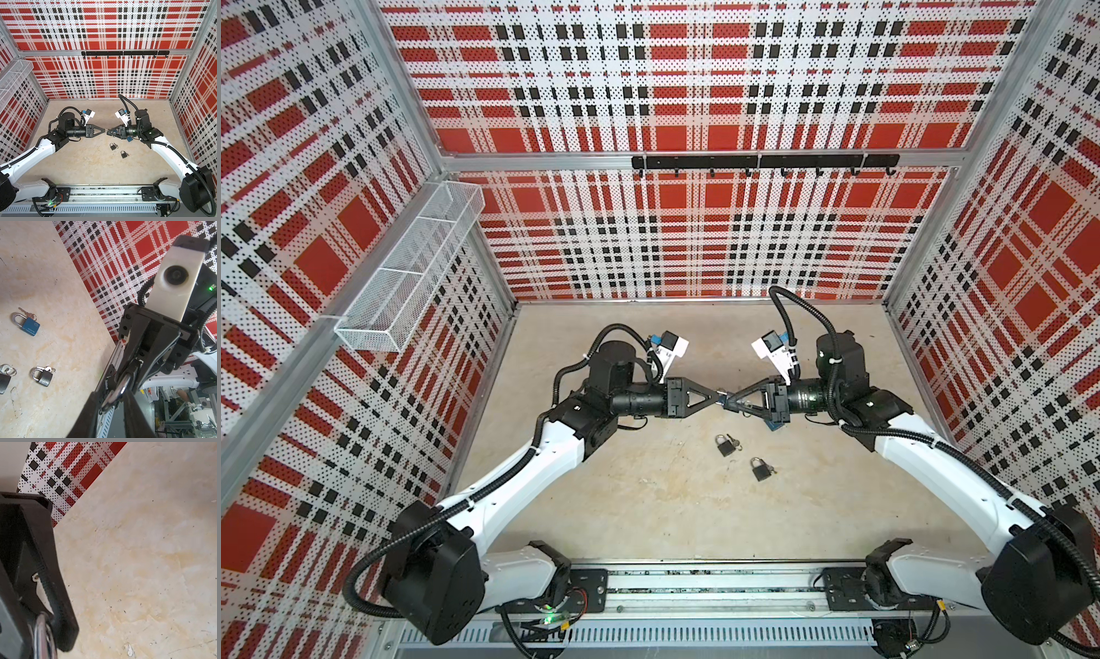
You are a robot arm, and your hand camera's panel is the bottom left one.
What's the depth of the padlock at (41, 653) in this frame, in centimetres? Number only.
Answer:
9.3
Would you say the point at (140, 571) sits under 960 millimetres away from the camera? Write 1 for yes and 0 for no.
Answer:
1
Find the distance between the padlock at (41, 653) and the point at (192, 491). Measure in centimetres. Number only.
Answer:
44.4
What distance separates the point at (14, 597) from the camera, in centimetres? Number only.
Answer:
10.4
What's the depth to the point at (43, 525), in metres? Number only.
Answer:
0.148
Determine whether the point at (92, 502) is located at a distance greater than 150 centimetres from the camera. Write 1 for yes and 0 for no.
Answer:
0
